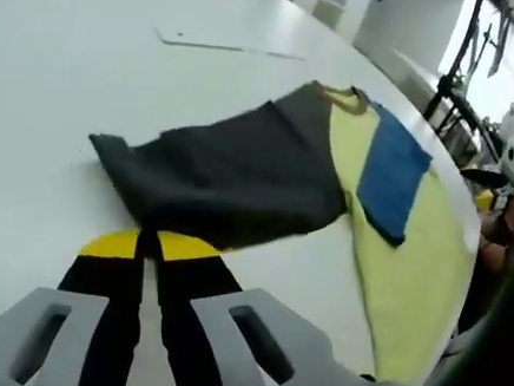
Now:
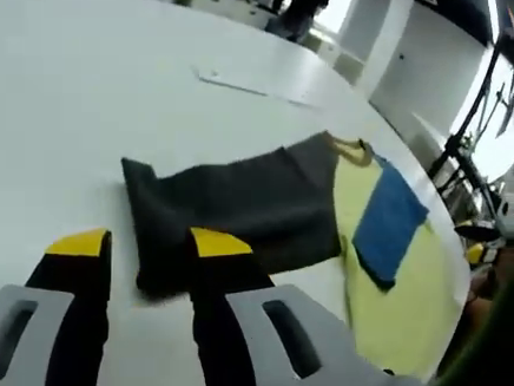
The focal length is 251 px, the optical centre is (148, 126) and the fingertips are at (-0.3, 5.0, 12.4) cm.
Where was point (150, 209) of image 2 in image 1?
[132, 182]
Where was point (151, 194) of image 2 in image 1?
[129, 166]
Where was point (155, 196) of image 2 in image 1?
[135, 168]
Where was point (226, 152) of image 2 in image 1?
[208, 113]
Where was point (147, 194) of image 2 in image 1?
[125, 167]
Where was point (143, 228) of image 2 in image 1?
[130, 200]
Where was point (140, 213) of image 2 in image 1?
[123, 186]
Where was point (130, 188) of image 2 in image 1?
[105, 164]
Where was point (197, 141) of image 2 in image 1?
[172, 105]
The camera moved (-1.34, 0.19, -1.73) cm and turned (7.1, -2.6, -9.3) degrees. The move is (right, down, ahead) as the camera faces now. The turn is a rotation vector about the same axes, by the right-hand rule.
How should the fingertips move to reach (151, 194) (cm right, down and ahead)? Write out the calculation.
In image 1: (129, 166)
Lens distortion: small
Corrected for the turn = (129, 166) rotated by (-7.1, 2.6, 9.3) degrees = (131, 196)
Disparity in x = 131 - 151 = -20 px
Pixels from centre = 131 - 148 = -17 px
Depth = (focal length · move right - pixels from centre · move ahead) / disparity = (251 · (-1.34) - (-17) · (-1.73)) / (-20) = (-336.34 - 29.41) / (-20) = -365.75 / (-20) = 18.3 cm
Right of the camera = (x - centre x) · depth / focal length = (151 - 148) · 18.3 / 251 = 0.2 cm
Down from the camera = (y - centre y) · depth / focal length = (194 - 126) · 18.3 / 251 = 5.0 cm
From the fingertips = (right, down, depth) - fingertips = (0.2, 5.0, 18.3) - (-0.3, 5.0, 12.4) = (0.5, 0.0, 5.9) cm
Is that point where the fingertips would close? no
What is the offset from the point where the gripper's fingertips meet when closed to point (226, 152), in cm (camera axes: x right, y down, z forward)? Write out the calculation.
In image 1: (208, 113)
Lens distortion: small
Corrected for the turn = (208, 113) rotated by (-7.1, 2.6, 9.3) degrees = (219, 155)
Disparity in x = 219 - 226 = -7 px, too small to triangulate
Depth by eye ≈ 24.7 cm
Right of the camera ≈ 8.0 cm
Down from the camera ≈ 2.7 cm
From the fingertips = (right, down, depth) - fingertips = (8.0, 2.7, 24.7) - (-0.3, 5.0, 12.4) = (8.3, -2.3, 12.3) cm
Is that point where the fingertips would close? no
